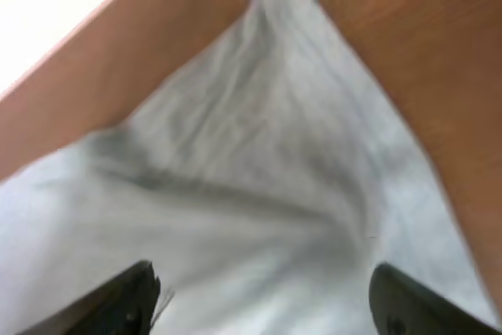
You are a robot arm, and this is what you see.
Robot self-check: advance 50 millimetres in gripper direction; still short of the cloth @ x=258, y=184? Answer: yep
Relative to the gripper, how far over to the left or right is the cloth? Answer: 3 millimetres to the left
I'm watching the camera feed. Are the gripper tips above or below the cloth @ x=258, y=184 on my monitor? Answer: below
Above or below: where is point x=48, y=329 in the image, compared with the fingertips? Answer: below
